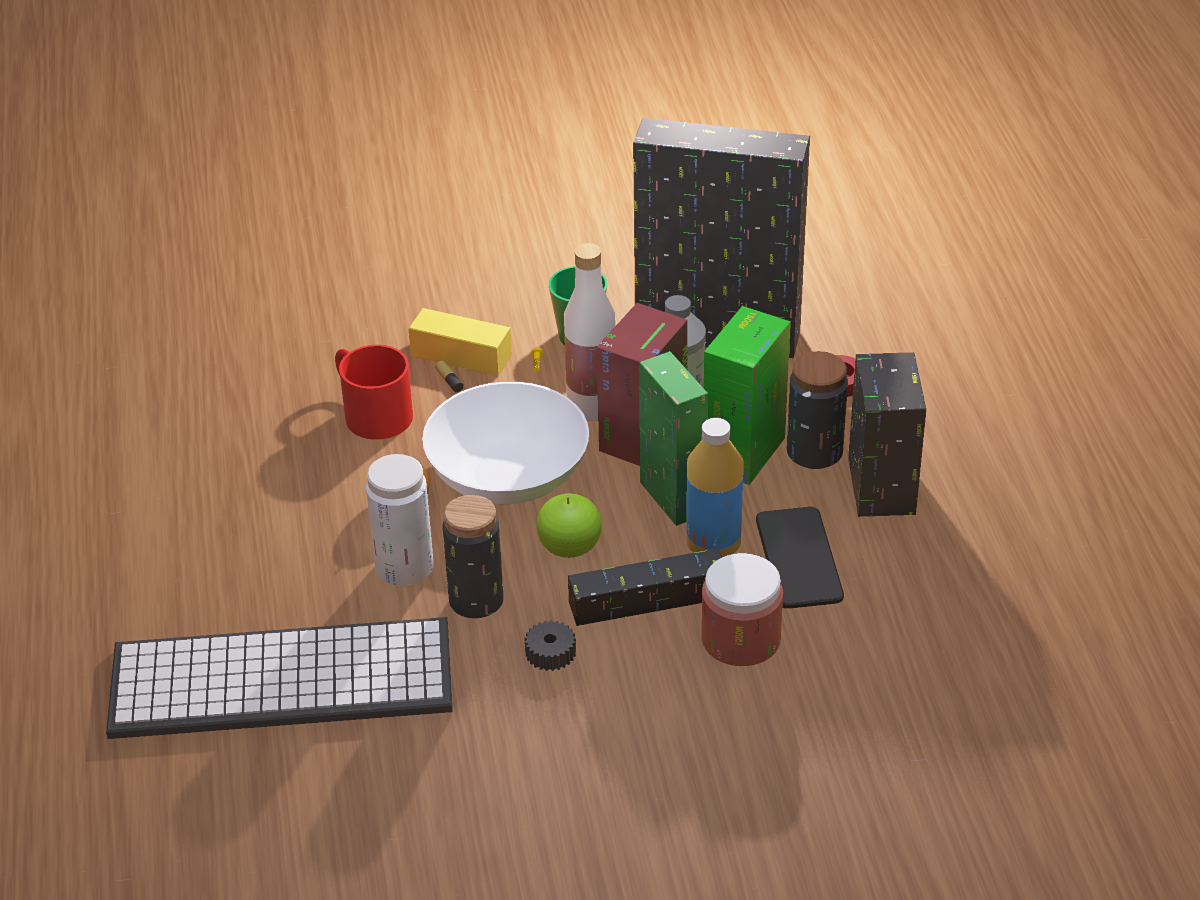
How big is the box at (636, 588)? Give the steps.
True span: about 15.1 cm
Edge pixels: (569, 601), (705, 576)
Apparent span = sqrt((705 - 569)^2 + (601 - 576)^2) = 138 px
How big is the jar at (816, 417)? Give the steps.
True span: about 14.0 cm
Edge pixels: (814, 468), (820, 351)
Apparent span = sqrt((820 - 814)^2 + (468 - 351)^2) = 117 px
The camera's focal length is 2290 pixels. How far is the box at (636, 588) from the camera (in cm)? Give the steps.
Depth = focal length * true span / apparent span = 2290 * 15.1 / 138 = 250.6 cm
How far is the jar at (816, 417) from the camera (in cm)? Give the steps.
Depth = focal length * true span / apparent span = 2290 * 14.0 / 117 = 274.0 cm
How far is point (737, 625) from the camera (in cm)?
239.2
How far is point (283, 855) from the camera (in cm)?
226.0
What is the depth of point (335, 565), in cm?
256.7
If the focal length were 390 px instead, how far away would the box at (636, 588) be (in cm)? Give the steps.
Depth = focal length * true span / apparent span = 390 * 15.1 / 138 = 42.7 cm
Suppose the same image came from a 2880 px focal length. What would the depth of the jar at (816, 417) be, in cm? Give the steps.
Depth = focal length * true span / apparent span = 2880 * 14.0 / 117 = 344.6 cm
